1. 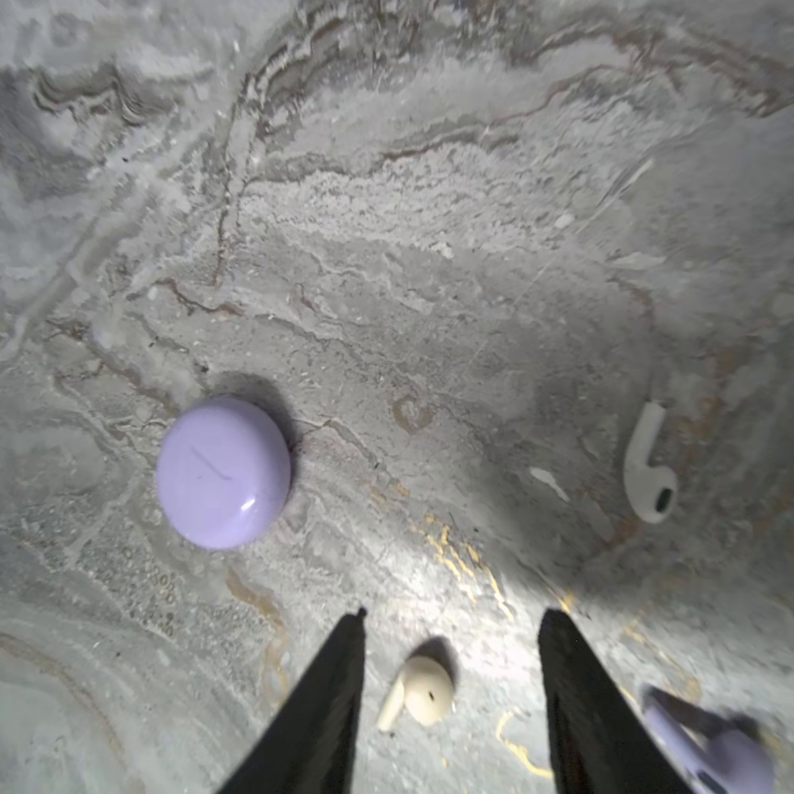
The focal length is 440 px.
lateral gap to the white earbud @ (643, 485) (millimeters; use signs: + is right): +55
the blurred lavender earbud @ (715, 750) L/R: right
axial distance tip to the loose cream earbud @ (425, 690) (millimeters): 21
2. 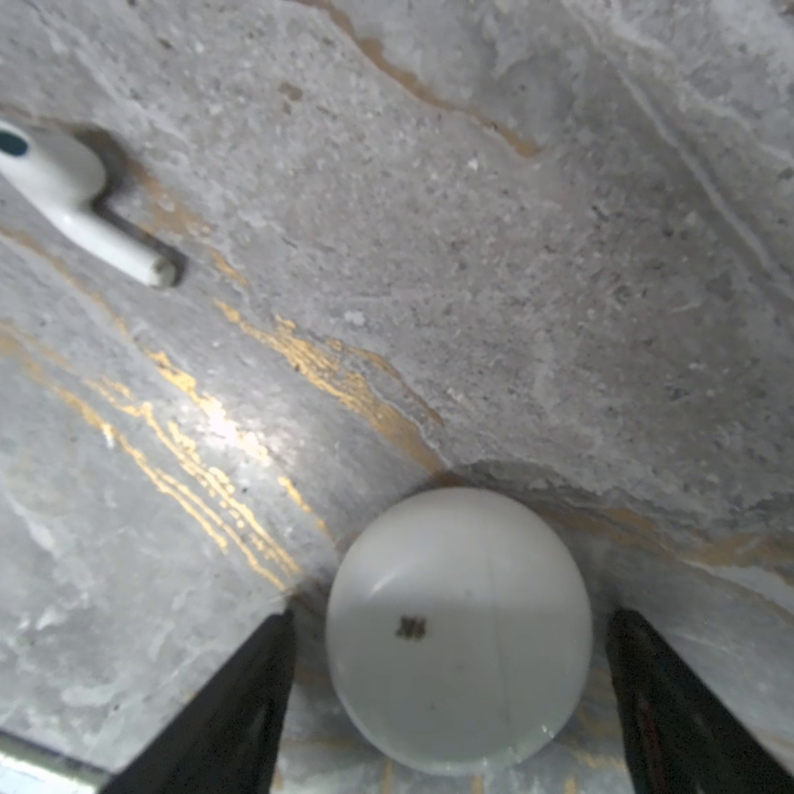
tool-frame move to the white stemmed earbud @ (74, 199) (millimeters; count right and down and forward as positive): (-68, -80, +26)
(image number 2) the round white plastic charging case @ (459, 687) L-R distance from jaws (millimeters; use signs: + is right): +2
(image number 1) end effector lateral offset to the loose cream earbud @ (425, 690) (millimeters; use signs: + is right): -7
